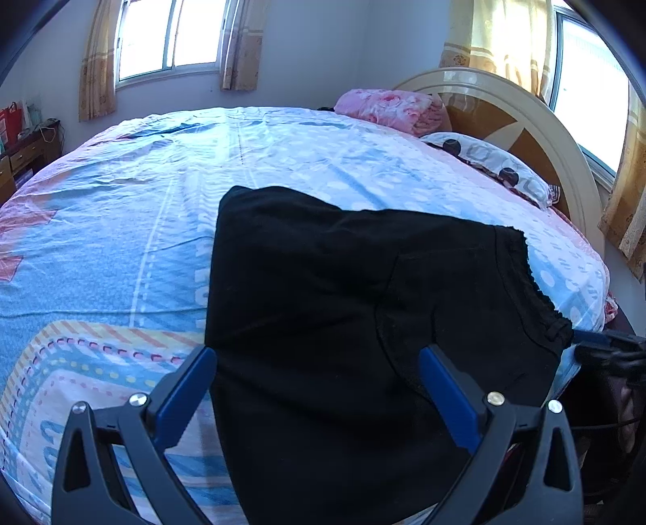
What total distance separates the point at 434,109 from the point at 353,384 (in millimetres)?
1480

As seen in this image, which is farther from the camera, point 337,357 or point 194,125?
point 194,125

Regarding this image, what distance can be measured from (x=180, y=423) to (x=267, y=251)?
9.4 cm

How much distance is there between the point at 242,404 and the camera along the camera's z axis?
0.105 meters

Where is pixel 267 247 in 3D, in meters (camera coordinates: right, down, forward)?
(-0.026, -0.015, 0.131)

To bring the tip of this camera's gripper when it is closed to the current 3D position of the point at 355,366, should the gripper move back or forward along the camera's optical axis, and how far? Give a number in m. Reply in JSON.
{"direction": "back", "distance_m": 0.020}

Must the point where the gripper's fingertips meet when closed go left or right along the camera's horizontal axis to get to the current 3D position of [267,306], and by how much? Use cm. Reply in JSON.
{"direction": "left", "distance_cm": 2.5}

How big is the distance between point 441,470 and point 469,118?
1539mm

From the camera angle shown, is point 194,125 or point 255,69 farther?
point 255,69

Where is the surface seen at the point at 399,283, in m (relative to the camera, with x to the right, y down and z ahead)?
(0.045, 0.004, 0.128)

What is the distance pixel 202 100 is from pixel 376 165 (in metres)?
1.988

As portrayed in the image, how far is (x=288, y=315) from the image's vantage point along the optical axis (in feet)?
0.403

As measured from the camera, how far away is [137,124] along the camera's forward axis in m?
0.693

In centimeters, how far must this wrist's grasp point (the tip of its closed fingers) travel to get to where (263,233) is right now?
6.6

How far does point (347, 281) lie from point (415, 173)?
45.8cm

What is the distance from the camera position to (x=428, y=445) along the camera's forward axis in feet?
0.280

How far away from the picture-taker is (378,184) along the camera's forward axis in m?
0.368

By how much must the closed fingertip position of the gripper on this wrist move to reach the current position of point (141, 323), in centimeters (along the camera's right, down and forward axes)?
(-12.0, -0.2, 0.6)

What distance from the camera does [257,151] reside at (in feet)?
1.384

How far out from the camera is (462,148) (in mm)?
764

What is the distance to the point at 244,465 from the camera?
0.086 meters

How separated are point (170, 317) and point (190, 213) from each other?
0.138 m

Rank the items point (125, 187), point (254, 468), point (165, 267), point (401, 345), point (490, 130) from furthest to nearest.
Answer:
point (490, 130) → point (125, 187) → point (165, 267) → point (401, 345) → point (254, 468)

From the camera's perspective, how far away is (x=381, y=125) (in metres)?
1.023

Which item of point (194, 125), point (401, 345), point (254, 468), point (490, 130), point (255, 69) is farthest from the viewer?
point (255, 69)

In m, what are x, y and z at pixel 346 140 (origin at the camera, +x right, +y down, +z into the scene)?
(0.081, -0.359, 0.585)

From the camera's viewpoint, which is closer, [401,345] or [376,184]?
[401,345]
